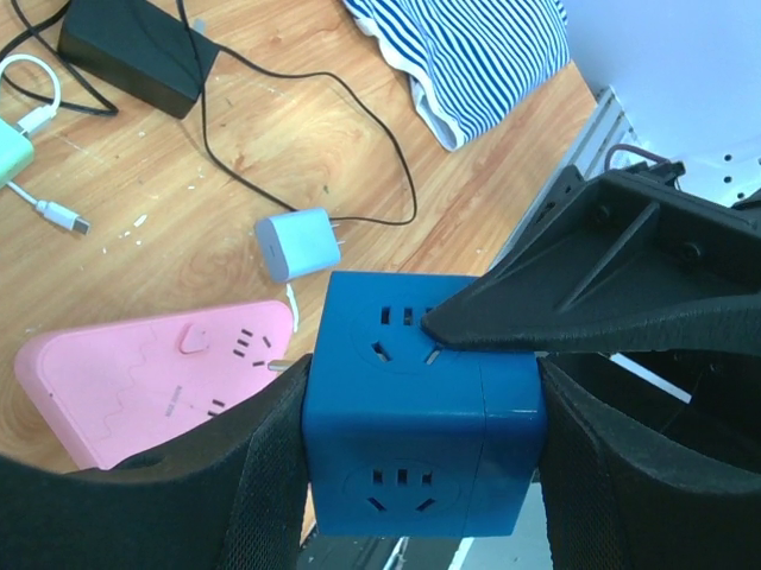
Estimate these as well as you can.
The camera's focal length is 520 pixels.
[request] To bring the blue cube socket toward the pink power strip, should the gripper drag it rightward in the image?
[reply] no
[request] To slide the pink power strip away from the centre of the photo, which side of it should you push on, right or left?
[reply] right
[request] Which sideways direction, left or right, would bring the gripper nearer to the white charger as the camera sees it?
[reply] left
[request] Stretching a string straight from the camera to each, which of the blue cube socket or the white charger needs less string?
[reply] the blue cube socket
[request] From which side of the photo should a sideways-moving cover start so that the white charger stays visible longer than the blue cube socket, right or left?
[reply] right
